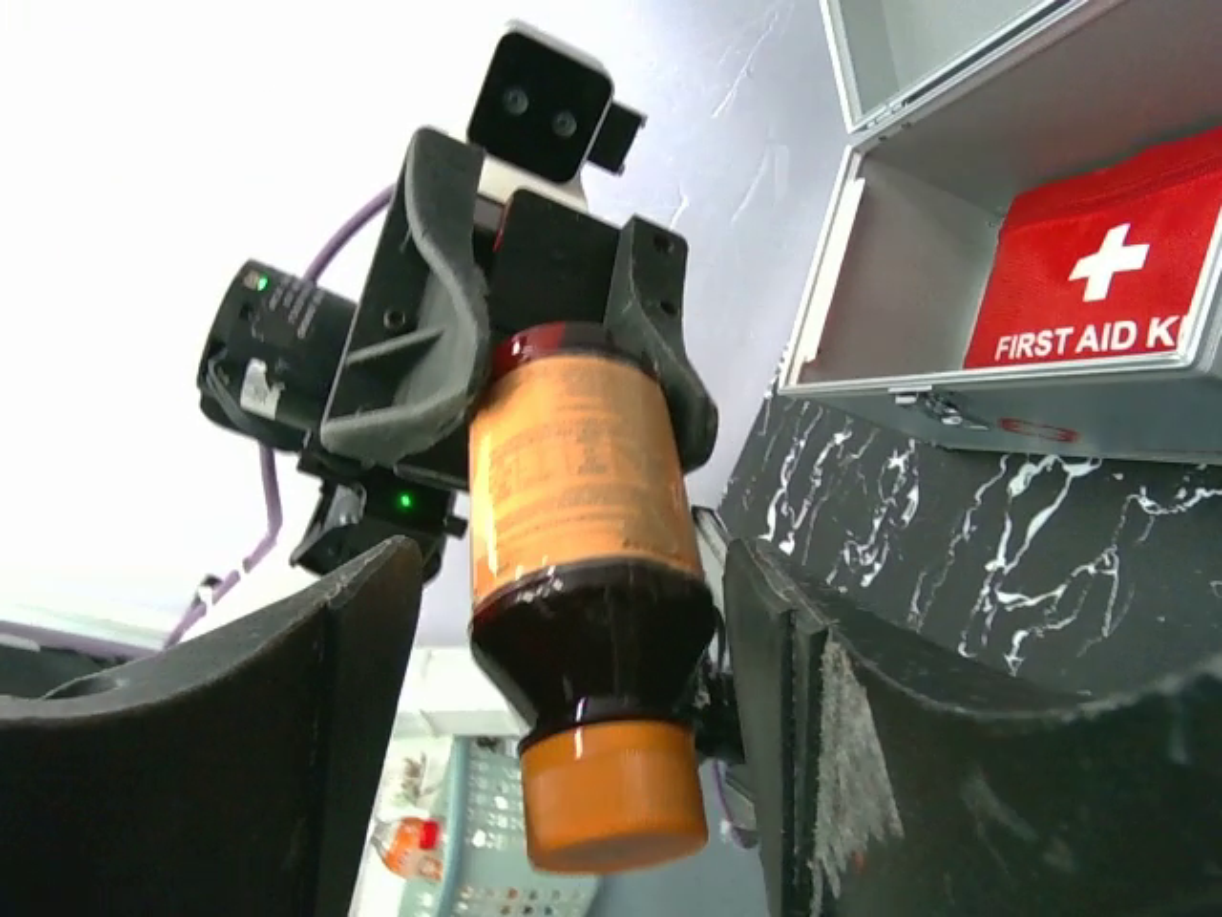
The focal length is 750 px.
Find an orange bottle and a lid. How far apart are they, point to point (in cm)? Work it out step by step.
Orange bottle: pixel (596, 616), depth ≈ 11.8 cm
Lid: pixel (613, 801), depth ≈ 10.6 cm
Difference across the image ≈ 2.4 cm
Depth difference = 11.8 - 10.6 = 1.2 cm
Total distance = sqrt(difference across the image^2 + depth difference^2) = sqrt(2.4^2 + 1.2^2) = 2.7 cm
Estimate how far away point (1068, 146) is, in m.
0.376
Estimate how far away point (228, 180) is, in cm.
62.6
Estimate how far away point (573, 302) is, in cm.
24.2
